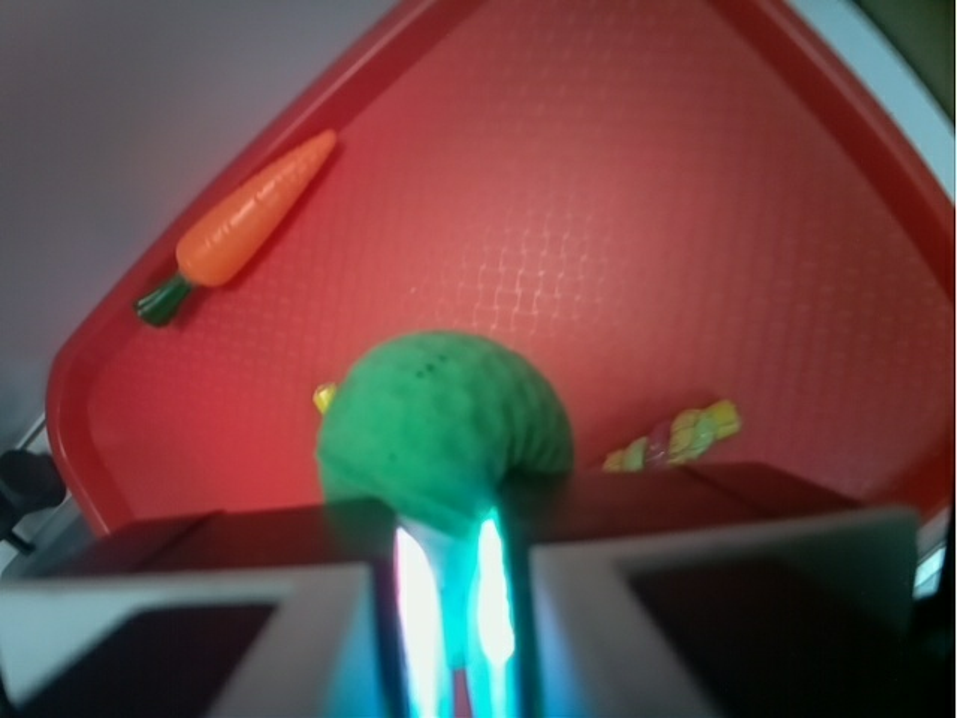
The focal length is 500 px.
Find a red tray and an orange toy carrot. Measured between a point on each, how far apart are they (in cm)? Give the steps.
Red tray: at (655, 195), depth ≈ 21.1 cm
Orange toy carrot: at (225, 240), depth ≈ 24.2 cm
Difference across the image ≈ 20.2 cm
Depth difference = 24.2 - 21.1 = 3.1 cm
Total distance = sqrt(difference across the image^2 + depth difference^2) = sqrt(20.2^2 + 3.1^2) = 20.4 cm
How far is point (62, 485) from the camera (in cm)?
30.3
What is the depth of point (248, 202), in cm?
24.0
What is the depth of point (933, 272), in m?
0.18
